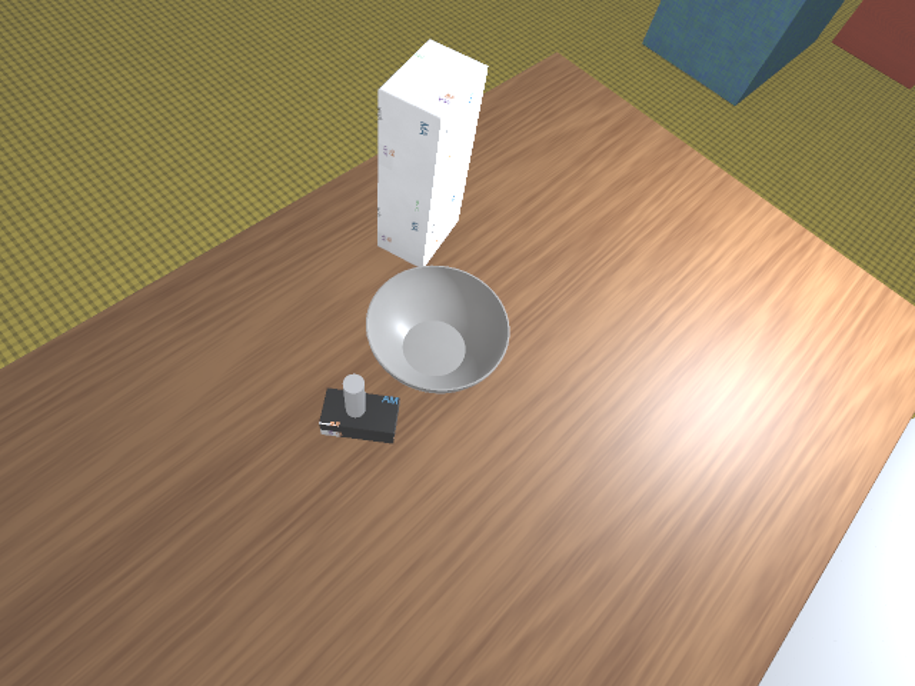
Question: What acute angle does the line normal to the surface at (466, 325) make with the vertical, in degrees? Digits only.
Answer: 39

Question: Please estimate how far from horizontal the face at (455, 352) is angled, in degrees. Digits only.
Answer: 0

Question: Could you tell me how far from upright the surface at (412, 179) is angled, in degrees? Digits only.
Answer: 0

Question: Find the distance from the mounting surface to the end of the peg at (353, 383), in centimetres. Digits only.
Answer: 6

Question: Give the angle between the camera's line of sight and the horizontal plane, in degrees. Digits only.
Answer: 61

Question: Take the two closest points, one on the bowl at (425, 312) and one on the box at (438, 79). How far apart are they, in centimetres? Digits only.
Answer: 3

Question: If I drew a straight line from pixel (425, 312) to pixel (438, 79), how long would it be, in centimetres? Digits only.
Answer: 24

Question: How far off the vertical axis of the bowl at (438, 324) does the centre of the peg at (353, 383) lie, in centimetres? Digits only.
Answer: 12

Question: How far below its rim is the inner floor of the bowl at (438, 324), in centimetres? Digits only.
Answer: 5

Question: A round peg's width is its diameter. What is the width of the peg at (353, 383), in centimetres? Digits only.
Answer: 2

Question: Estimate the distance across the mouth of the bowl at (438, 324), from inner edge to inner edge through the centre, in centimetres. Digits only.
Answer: 15

